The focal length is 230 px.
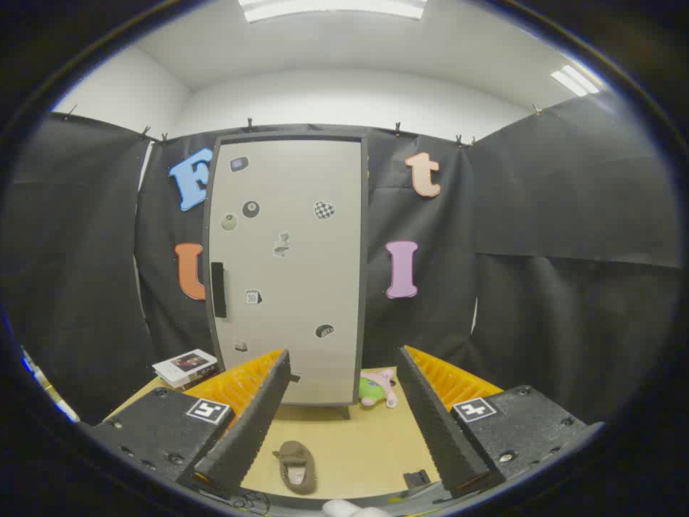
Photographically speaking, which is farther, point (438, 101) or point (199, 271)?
point (438, 101)

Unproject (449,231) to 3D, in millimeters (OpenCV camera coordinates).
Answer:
(557, -164, 1129)

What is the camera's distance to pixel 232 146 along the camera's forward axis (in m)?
0.477

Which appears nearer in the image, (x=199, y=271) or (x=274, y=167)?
(x=274, y=167)

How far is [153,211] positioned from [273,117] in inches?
35.87

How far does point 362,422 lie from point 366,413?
54 millimetres

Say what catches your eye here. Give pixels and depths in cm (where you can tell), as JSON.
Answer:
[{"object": "small clip", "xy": [416, 478]}, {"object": "handle", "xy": [218, 289], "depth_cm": 48.6}, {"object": "table", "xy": [366, 445]}, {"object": "soft toy", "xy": [377, 389], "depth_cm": 67.7}, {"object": "shut shoe cabinet", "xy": [287, 269], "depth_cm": 50.7}, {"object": "single shoe", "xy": [296, 467]}]

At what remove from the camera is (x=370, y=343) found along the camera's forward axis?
1119mm

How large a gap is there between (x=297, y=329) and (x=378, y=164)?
40.43 inches

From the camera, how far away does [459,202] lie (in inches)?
44.32

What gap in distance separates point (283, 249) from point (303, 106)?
1193 millimetres

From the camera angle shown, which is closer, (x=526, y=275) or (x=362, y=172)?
(x=362, y=172)

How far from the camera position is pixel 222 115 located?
101.6cm

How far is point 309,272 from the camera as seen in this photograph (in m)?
0.513

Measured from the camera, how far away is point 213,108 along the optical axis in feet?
3.306

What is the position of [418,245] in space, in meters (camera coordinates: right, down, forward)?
(0.371, -0.076, 1.114)

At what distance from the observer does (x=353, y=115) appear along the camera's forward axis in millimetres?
1114

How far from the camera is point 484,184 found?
1029 mm
